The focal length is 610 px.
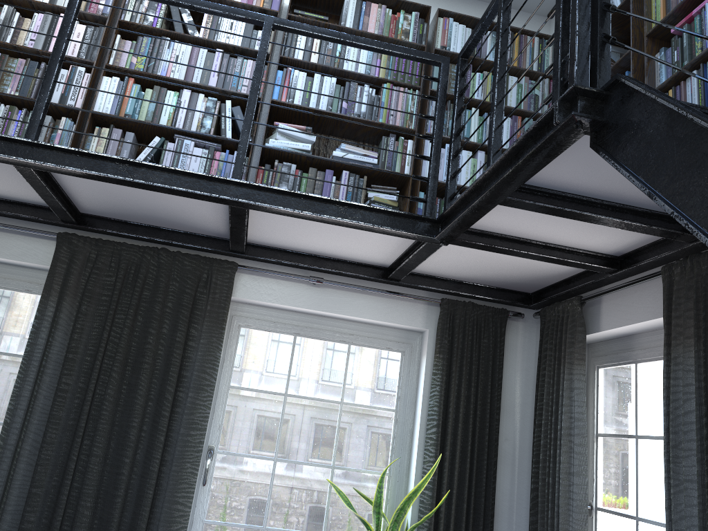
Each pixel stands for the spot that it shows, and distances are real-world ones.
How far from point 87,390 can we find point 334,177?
166cm

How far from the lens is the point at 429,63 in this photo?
2941 mm

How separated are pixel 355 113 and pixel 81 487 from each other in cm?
239

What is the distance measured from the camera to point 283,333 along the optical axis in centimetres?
349

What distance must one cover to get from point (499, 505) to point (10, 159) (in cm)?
292

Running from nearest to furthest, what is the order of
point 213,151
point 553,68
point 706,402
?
point 553,68 < point 706,402 < point 213,151

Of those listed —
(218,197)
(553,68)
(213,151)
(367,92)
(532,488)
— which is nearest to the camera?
(553,68)

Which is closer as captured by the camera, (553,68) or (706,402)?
(553,68)

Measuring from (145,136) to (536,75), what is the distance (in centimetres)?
238

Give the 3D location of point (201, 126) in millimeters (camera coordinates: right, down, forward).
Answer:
(-827, -622, 3322)

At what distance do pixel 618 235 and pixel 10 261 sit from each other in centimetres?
300

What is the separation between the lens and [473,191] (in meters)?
2.31

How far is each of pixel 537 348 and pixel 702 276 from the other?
1467 mm

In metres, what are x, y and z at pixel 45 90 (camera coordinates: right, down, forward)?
(-1.27, -0.62, 2.53)

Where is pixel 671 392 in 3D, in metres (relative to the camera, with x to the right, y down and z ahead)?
(1.15, 0.55, 2.22)

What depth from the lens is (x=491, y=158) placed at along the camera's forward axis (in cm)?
219

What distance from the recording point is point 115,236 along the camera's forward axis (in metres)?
3.33

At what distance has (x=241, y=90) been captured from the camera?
344cm

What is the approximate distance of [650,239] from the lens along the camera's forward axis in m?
2.54

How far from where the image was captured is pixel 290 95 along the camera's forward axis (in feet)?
11.4

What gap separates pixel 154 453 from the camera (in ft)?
9.68

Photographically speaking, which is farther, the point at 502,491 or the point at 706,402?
the point at 502,491

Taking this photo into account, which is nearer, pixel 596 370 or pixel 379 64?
pixel 596 370
